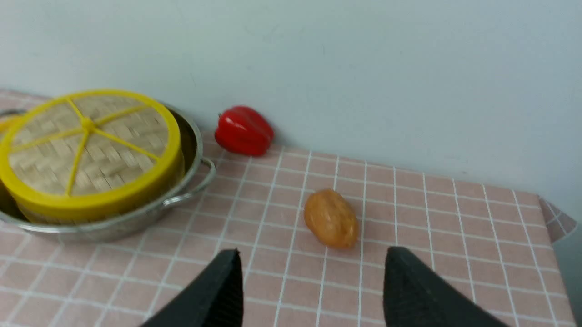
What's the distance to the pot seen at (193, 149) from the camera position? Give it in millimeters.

589 millimeters

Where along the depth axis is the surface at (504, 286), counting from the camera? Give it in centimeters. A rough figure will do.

54 centimeters

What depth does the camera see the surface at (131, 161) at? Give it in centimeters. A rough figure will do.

52 centimeters

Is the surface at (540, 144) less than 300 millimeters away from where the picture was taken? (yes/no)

no

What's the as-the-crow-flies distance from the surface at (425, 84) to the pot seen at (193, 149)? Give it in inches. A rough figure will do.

14 inches

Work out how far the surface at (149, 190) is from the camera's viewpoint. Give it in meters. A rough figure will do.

0.52 meters

